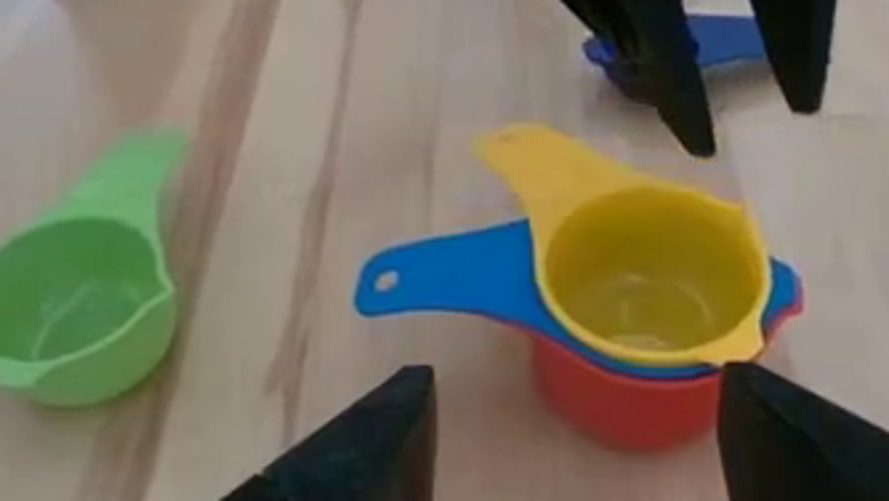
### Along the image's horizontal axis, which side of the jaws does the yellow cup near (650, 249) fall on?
right

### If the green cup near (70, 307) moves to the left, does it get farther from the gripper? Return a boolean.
true

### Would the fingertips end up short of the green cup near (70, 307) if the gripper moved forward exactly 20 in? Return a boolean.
false

